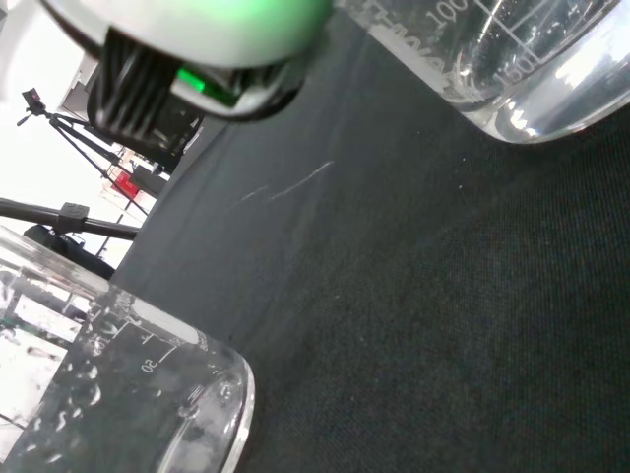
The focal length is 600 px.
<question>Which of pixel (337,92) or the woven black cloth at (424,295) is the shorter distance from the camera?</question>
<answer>the woven black cloth at (424,295)</answer>
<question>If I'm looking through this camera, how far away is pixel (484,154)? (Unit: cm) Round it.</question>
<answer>15cm</answer>
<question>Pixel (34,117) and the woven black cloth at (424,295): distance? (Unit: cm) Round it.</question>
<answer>417cm</answer>
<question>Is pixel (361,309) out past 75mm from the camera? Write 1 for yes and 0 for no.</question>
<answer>1</answer>
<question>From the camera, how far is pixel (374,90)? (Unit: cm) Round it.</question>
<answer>26cm</answer>
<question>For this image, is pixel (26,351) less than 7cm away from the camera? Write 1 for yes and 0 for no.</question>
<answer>0</answer>
